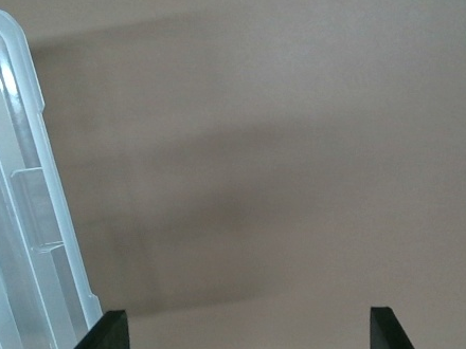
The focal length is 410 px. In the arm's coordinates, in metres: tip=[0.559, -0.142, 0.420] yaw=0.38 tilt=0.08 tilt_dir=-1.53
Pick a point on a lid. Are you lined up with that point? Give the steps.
Lid: pixel (16, 305)
Where the gripper would land: (273, 153)
Error right in the image ≈ -0.272 m
Error up in the image ≈ -0.135 m
Image right, in the arm's axes = (cos(yaw), sin(yaw)) = (cos(0.38), sin(0.38)) = (0.929, 0.371)
Image up, in the arm's axes = (-sin(yaw), cos(yaw)) = (-0.371, 0.929)
Move = error right × image right + error up × image up = -0.272 × (0.929, 0.371) + (-0.135) × (-0.371, 0.929) = (-0.203, -0.226) m
Target = tip + move = (0.559, -0.142) + (-0.203, -0.226) = (0.356, -0.368) m
Length of the move = √((-0.203)² + (-0.226)²) = 0.304 m
Lined up (within 0.02 m)? 0.304 ≥ 0.02, so no
